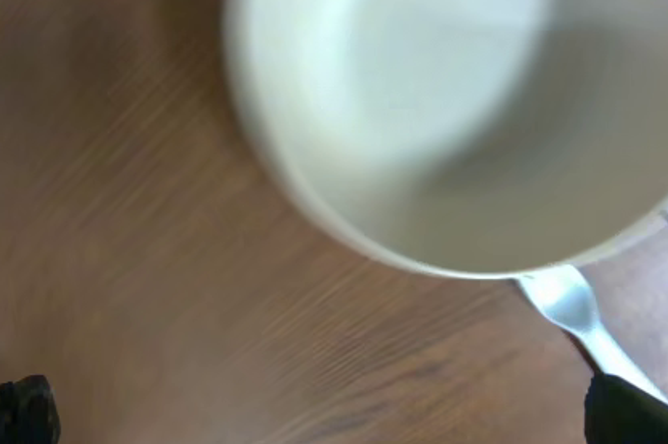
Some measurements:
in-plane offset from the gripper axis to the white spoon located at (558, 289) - 116 mm right, 62 mm down
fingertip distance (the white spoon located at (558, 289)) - 189 mm
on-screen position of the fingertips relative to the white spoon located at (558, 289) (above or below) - below
